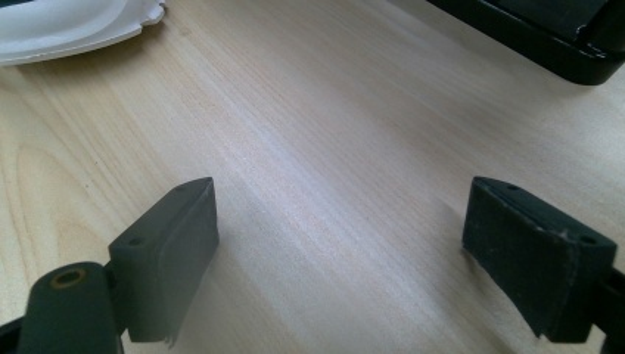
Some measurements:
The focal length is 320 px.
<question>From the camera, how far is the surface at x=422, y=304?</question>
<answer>9 cm</answer>
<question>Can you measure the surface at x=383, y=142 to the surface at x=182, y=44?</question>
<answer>10 cm</answer>
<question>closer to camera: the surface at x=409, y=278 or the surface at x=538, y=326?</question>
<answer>The surface at x=538, y=326</answer>
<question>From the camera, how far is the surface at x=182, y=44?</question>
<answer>15 cm</answer>
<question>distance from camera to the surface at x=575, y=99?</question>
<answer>13 cm</answer>
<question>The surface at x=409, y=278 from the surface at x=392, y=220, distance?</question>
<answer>2 cm</answer>
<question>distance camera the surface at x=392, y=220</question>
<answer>11 cm</answer>
